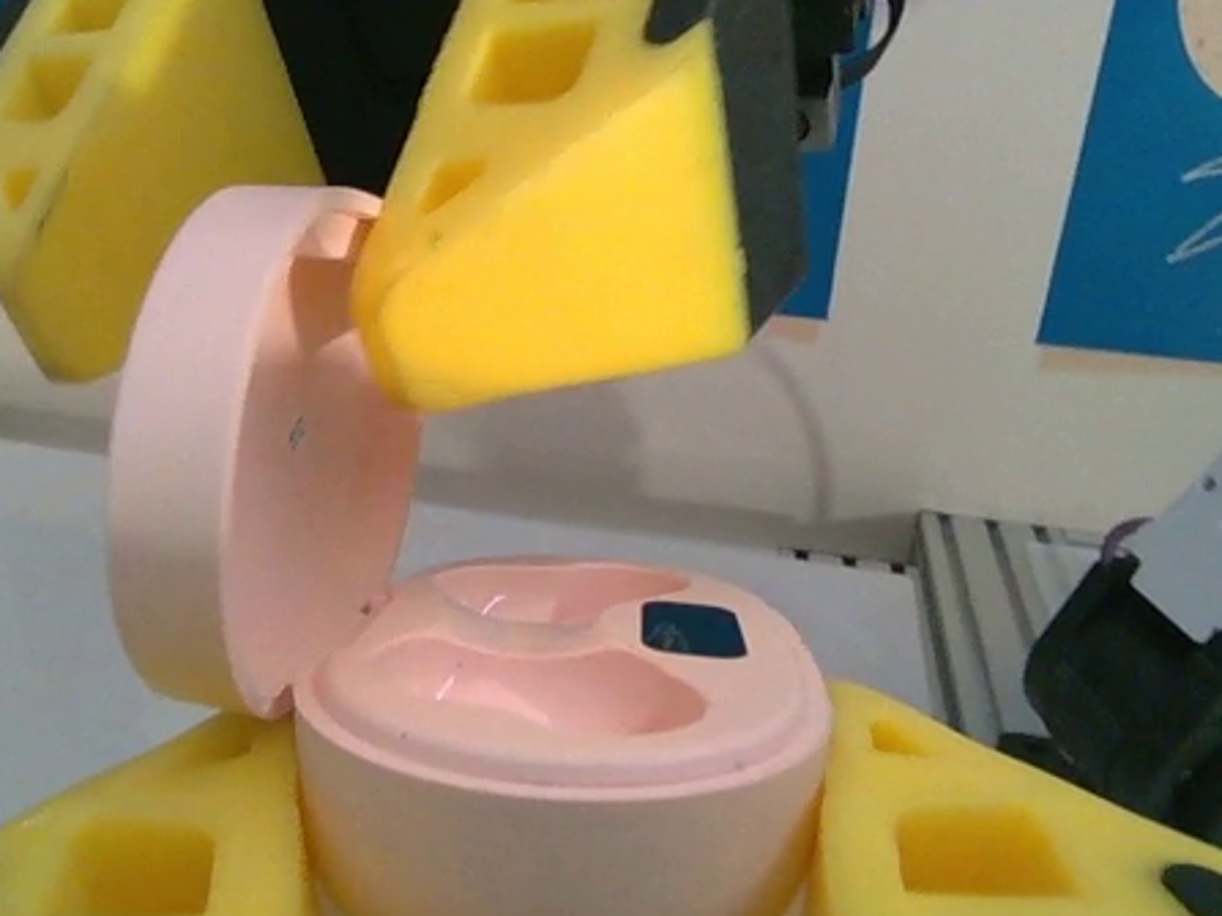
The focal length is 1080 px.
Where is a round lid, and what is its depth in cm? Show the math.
Position in the image: (263, 485)
Endpoints: (238, 710), (290, 190)
Size in pixels = √((290 - 238)² + (710 - 190)²) = 523 px
Real size ≈ 3.6 cm
Distance = focal length · real size / size in pixels = 1080 · 3.6 / 523 = 7.4 cm
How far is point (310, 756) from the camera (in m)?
0.070
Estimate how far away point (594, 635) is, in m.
0.080
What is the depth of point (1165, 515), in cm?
36.2
